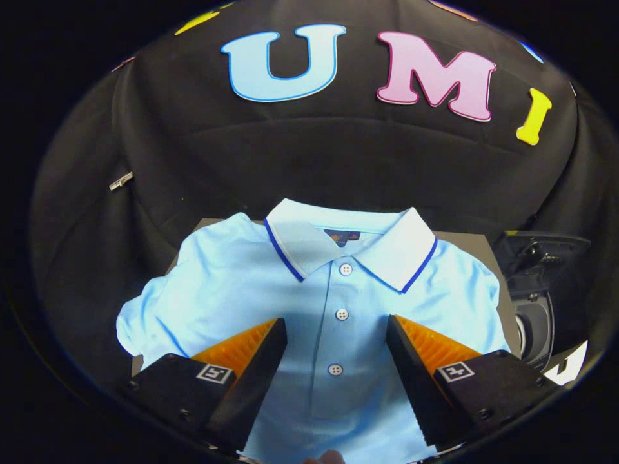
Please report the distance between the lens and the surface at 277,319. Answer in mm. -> 134
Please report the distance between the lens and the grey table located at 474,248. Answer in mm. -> 199
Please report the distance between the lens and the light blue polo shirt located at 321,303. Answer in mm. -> 154
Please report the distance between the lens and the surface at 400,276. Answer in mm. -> 158
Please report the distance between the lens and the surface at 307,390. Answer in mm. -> 102
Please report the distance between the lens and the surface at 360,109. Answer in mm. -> 466
